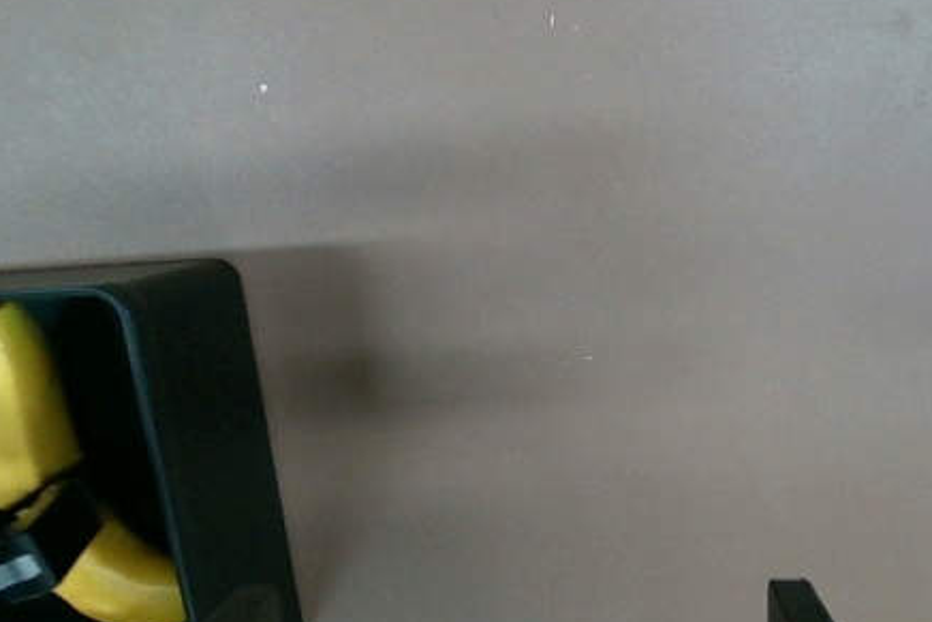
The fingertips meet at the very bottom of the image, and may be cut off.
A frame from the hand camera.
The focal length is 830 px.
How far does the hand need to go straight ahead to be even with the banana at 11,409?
21.4 centimetres
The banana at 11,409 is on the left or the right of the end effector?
left
